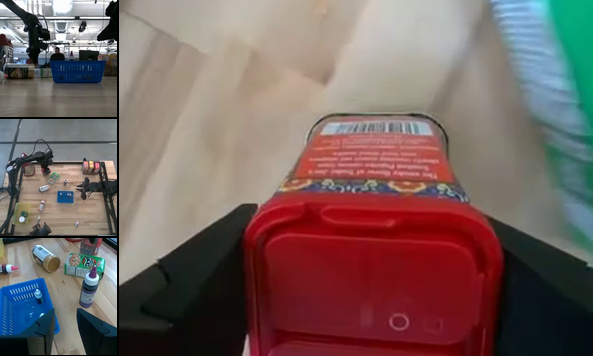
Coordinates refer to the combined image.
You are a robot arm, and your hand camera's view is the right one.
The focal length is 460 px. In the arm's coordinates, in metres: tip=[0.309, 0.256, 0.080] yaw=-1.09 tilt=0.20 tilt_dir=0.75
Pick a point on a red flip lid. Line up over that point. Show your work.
Red flip lid: pixel (372, 239)
Spot straight below the gripper: (358, 225)
Error right in the image ≈ 0.001 m
Error up in the image ≈ 0.008 m (measured in the arm's xy plane; from this camera angle, the point appears below the landing spot)
Image right, in the arm's axes = (cos(yaw), sin(yaw)) = (cos(-1.09), sin(-1.09)) = (0.462, -0.887)
Image up, in the arm's axes = (-sin(yaw), cos(yaw)) = (0.887, 0.462)
Move = error right × image right + error up × image up = 0.001 × (0.462, -0.887) + 0.008 × (0.887, 0.462) = (0.008, 0.003) m
New position = tip + move = (0.309, 0.256) + (0.008, 0.003) = (0.317, 0.259) m
Length of the move = √(0.008² + 0.003²) = 0.009 m
Lined up before moving (within 0.02 m)? 0.009 < 0.02, so yes
